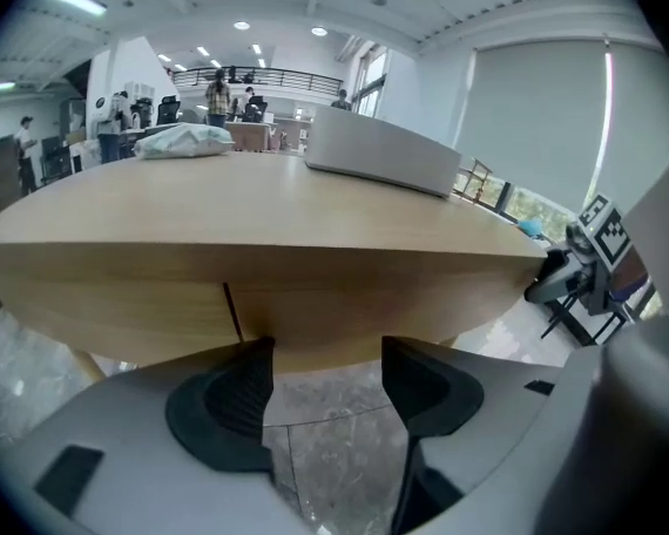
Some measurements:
1. Give me the direct distance from the coffee table at (304, 210) to pixel (426, 146). Give it in mm. Format: JSON
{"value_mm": 256}
2. Which is closer to where the photo was taken from, the coffee table at (304, 210) or pixel (310, 188)? Format: JSON
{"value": "coffee table at (304, 210)"}
3. please estimate depth for pixel (290, 405)
Give it in mm. Format: JSON
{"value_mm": 354}
4. Pick the farther one: pixel (426, 146) or pixel (397, 200). Format: JSON
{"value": "pixel (426, 146)"}
